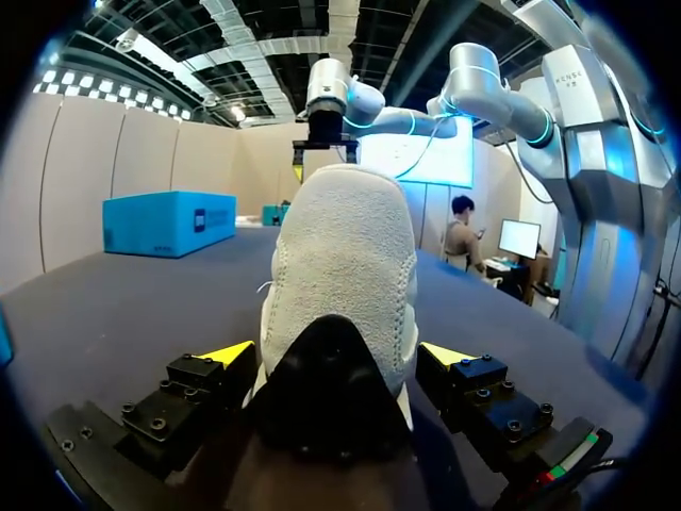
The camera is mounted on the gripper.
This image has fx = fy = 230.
Operator: How far is the spot at column 483, row 218 from me, looking through this camera? I need it in m. A rough figure will do.
Robot: 2.1 metres
Operator: which of the spot at column 282, row 117 and the spot at column 275, row 159 does the camera see from farther away
Robot: the spot at column 282, row 117
Operator: For the log: distance between the spot at column 447, row 154 and the spot at column 275, row 159? I need it in m. A rough figure will do.
Robot: 1.8 metres
Operator: How much distance lies between the spot at column 282, row 117 and the spot at column 166, row 139, point to point? I need it in m. A rough figure will do.
Robot: 3.8 metres
Operator: From this vantage point, how far off is the spot at column 215, row 290? I need it in m. A rough figure will do.
Robot: 0.3 metres
Operator: I need the actual distance from the spot at column 483, row 218 to the spot at column 249, row 159, not the on-screen one. I need it in m. A rough figure will do.
Robot: 2.8 metres
Operator: Tell me how far into the scene the spot at column 249, row 159 sits, measured from the camera. I need it in m. A rough figure will do.
Robot: 2.4 metres
